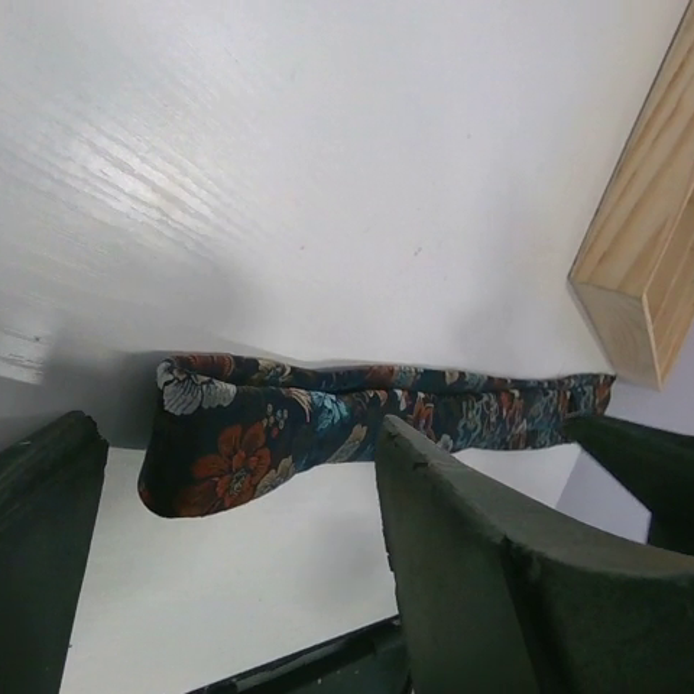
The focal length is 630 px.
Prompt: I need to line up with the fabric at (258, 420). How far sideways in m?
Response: Right: 0.005 m

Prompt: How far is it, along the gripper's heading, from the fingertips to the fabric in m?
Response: ~0.006 m

